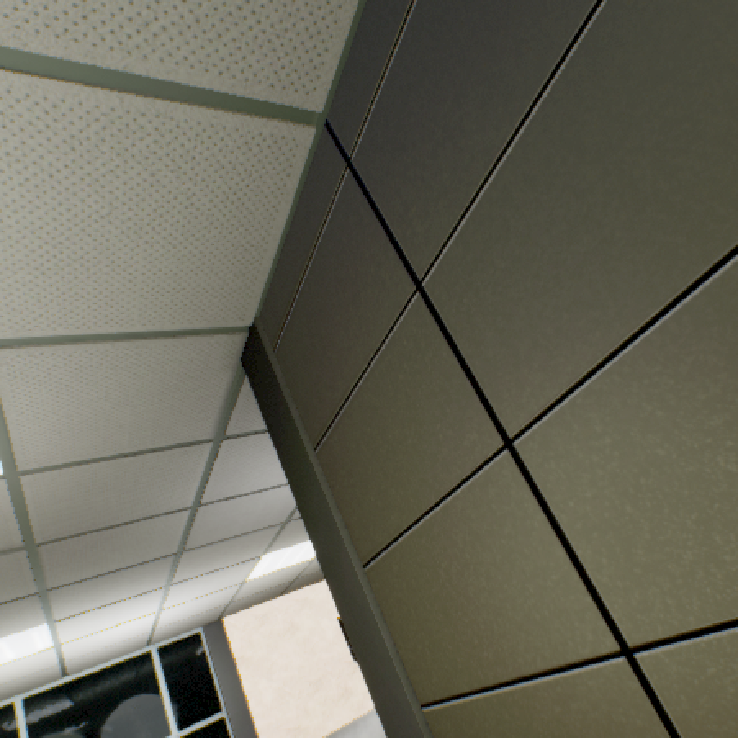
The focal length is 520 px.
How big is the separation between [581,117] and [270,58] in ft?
3.02

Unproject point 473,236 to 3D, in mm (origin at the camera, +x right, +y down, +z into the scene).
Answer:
(250, -306, 1257)

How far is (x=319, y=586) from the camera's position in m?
8.84

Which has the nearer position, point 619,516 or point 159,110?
point 619,516

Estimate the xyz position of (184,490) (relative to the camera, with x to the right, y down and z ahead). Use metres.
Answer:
(-1.24, 0.83, 3.56)

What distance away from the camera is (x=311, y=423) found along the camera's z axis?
6.86ft

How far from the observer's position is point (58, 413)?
2393mm

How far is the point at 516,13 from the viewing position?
1108 millimetres

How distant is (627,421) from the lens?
3.13 feet

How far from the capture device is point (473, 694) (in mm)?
1402

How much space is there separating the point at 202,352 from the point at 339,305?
92cm

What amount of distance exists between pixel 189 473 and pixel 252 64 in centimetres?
253

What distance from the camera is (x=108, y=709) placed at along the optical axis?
6.86 metres

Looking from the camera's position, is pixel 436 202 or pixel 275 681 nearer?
pixel 436 202

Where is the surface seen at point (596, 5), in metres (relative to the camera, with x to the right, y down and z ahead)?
(0.40, -0.63, 0.96)

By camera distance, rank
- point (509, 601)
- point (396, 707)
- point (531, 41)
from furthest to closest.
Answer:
point (396, 707) → point (509, 601) → point (531, 41)

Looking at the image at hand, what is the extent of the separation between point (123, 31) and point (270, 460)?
2781 millimetres

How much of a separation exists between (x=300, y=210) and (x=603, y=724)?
1.80m

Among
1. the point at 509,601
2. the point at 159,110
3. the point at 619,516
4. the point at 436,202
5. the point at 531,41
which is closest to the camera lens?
the point at 619,516

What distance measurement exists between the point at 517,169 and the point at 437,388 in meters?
0.57

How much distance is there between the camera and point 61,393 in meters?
2.30

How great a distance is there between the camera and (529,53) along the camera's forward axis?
1.09 metres

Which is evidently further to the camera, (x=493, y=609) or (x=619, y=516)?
(x=493, y=609)
